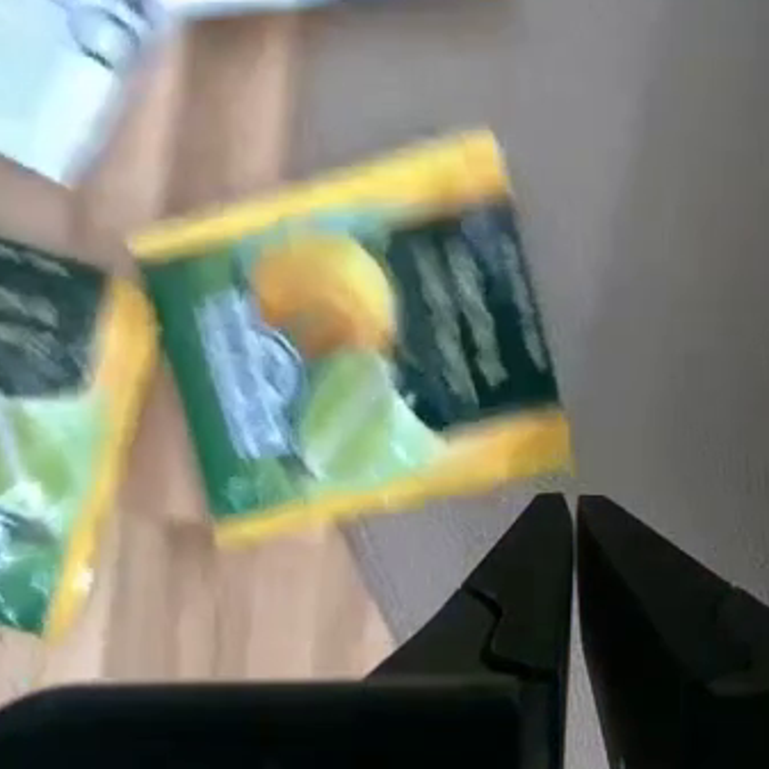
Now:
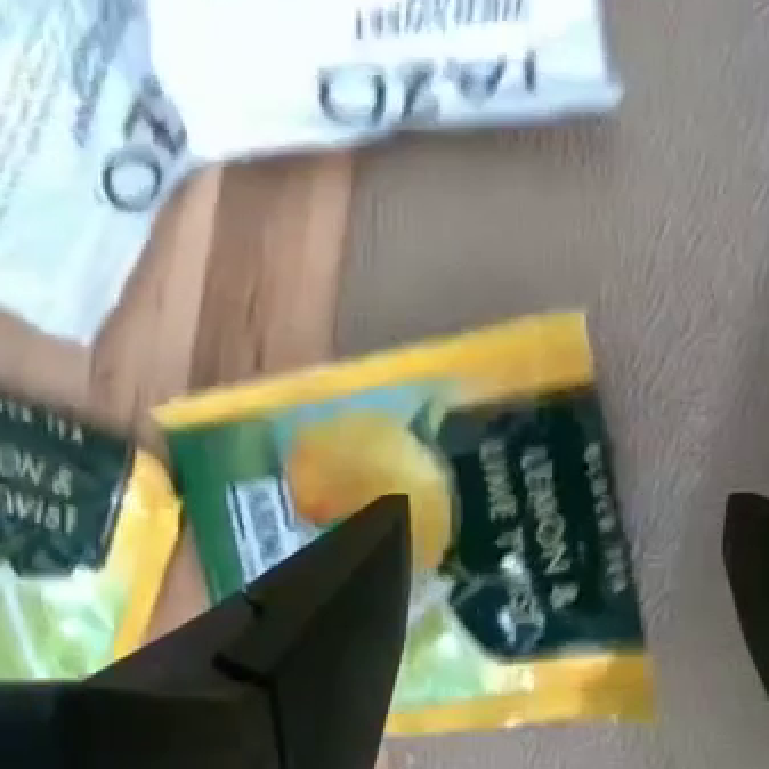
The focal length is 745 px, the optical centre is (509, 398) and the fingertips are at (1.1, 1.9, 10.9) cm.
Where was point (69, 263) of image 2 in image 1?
[49, 109]
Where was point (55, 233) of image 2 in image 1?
[33, 78]
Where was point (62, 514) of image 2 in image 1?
[45, 339]
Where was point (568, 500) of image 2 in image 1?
[491, 291]
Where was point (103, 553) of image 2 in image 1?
[83, 371]
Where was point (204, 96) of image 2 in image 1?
out of view
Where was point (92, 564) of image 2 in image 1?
[72, 382]
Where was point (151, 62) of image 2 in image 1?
out of view
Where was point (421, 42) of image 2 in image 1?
out of view
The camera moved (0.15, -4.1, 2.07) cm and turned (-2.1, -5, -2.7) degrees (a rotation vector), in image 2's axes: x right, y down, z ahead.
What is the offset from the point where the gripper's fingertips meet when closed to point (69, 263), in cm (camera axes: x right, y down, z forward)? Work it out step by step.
Match in image 1: (49, 109)
Lens distortion: small
Corrected for the turn = (49, 109) rotated by (2.1, 5, 2.7) degrees = (142, 72)
Parallax in y = 72 - 263 = -191 px
Pixels from centre = 72 - 398 = -326 px
Depth = (focal length × move down - pixels from centre × move ahead) / parallax = (745 × (-4.1) - (-326) × 2.07) / (-191) = (-3054.5 - (-674.82)) / (-191) = -2379.68 / (-191) = 12.5 cm
Right of the camera = (x - centre x) × depth / focal length = (69 - 509) × 12.5 / 745 = -7.4 cm
Down from the camera = (y - centre y) × depth / focal length = (263 - 398) × 12.5 / 745 = -2.3 cm
From the fingertips = (right, down, depth) - fingertips = (-7.4, -2.3, 12.5) - (1.1, 1.9, 10.9) = (-8.5, -4.2, 1.6) cm
Is that point where the fingertips would close? no
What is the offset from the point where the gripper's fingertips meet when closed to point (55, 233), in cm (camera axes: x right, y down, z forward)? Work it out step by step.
Match in image 1: (33, 78)
Lens distortion: small
Corrected for the turn = (33, 78) rotated by (2.1, 5, 2.7) degrees = (128, 42)
Parallax in y = 42 - 233 = -191 px
Pixels from centre = 42 - 398 = -356 px
Depth = (focal length × move down - pixels from centre × move ahead) / parallax = (745 × (-4.1) - (-356) × 2.07) / (-191) = (-3054.5 - (-736.92)) / (-191) = -2317.58 / (-191) = 12.1 cm
Right of the camera = (x - centre x) × depth / focal length = (55 - 509) × 12.1 / 745 = -7.4 cm
Down from the camera = (y - centre y) × depth / focal length = (233 - 398) × 12.1 / 745 = -2.7 cm
From the fingertips = (right, down, depth) - fingertips = (-7.4, -2.7, 12.1) - (1.1, 1.9, 10.9) = (-8.5, -4.6, 1.2) cm
Is that point where the fingertips would close? no
